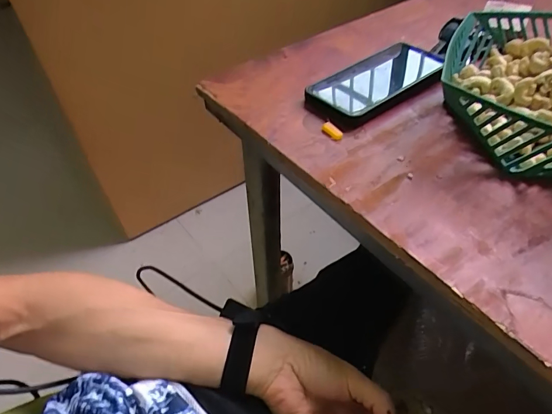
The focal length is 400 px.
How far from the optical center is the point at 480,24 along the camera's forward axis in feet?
1.31

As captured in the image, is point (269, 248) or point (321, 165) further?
point (269, 248)

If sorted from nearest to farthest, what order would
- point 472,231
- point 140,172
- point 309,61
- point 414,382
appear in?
point 472,231 < point 309,61 < point 414,382 < point 140,172

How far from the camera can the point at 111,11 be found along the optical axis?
425 mm

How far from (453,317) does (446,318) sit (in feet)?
0.04

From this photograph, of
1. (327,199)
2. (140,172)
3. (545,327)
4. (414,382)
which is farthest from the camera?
(140,172)

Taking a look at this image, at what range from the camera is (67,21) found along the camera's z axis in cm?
51.8

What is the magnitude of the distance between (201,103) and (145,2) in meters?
0.21

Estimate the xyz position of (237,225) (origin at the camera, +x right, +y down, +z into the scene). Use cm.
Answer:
(-9.1, 4.3, 93.8)

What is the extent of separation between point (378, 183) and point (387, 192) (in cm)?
1.3

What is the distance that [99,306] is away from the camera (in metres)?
0.34

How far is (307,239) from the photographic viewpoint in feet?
3.29

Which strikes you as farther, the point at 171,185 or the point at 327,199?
the point at 171,185

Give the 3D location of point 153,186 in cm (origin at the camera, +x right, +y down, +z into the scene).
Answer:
(-26.8, -4.4, 88.0)

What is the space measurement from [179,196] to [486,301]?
0.74 meters

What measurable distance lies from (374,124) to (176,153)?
0.47 metres

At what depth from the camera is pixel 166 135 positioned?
70.2 centimetres

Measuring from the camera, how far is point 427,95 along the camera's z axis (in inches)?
16.44

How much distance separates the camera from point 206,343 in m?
0.34

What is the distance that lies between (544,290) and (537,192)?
95 mm

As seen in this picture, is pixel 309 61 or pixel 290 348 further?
pixel 309 61

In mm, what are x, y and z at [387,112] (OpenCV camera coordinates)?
(111, -94, 401)

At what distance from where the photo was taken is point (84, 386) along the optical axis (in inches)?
12.83
